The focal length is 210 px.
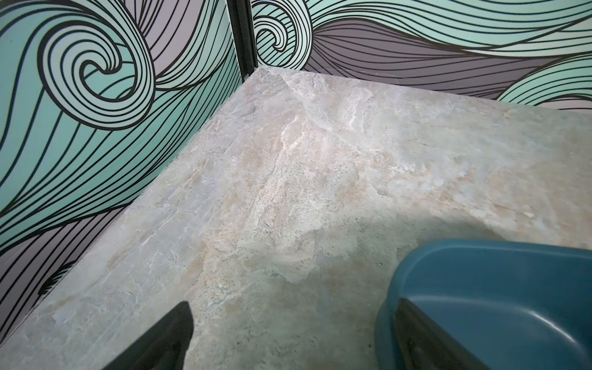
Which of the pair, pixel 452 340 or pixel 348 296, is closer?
pixel 452 340

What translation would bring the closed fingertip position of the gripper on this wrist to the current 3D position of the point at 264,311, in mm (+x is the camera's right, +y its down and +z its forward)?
(-20, 36, 65)

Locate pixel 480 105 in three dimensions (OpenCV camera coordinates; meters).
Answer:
(0.291, -0.122, 0.319)

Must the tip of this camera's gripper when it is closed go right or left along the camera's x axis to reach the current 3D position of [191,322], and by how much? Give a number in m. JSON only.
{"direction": "left", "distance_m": 0.045}

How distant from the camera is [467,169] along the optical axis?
243 millimetres

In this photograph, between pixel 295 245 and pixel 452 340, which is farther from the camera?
pixel 295 245

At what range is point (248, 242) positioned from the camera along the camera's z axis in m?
0.194

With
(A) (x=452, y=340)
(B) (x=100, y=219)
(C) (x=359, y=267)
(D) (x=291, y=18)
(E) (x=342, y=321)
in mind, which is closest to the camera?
(A) (x=452, y=340)

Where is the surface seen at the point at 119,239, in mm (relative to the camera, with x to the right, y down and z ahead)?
(-166, 44, 200)

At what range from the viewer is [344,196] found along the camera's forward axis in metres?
0.222

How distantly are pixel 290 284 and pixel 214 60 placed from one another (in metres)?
0.371

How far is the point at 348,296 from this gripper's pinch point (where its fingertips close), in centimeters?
8.6

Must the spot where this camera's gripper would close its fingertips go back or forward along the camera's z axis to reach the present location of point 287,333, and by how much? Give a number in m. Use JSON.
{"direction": "forward", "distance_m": 0.056}

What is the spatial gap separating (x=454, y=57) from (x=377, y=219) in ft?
1.009

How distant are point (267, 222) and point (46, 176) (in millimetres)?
214

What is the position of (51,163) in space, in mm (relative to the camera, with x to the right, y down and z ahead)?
(-229, -24, 198)

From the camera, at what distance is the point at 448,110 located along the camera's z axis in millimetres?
313

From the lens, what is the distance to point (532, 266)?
0.402ft

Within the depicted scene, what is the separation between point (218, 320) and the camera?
0.157m

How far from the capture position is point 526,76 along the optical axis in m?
0.315

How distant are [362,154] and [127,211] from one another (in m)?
0.273

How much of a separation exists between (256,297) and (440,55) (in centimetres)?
42.2

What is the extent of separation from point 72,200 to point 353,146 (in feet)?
1.057

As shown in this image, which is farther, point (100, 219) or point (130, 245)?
point (100, 219)

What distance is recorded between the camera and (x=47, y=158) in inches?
7.64

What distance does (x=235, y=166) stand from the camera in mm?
252

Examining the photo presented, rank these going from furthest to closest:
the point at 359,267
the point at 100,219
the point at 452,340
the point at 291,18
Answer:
1. the point at 291,18
2. the point at 100,219
3. the point at 359,267
4. the point at 452,340
